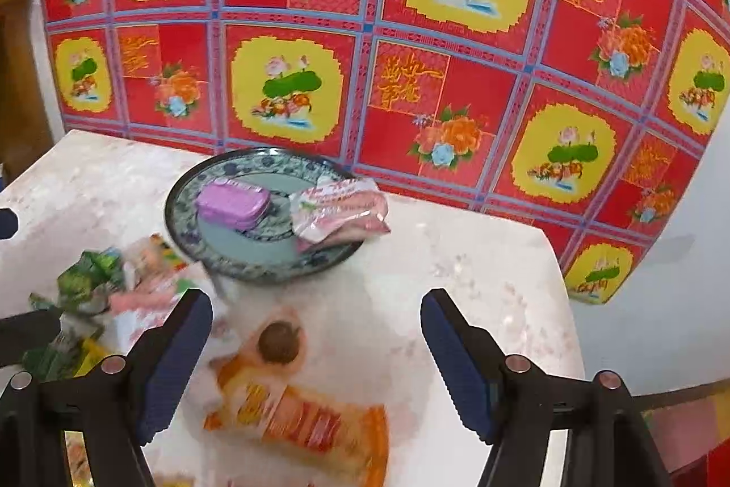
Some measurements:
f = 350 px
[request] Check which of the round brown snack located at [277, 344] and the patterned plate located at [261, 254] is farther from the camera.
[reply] the patterned plate
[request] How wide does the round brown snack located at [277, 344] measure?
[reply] 0.025 m
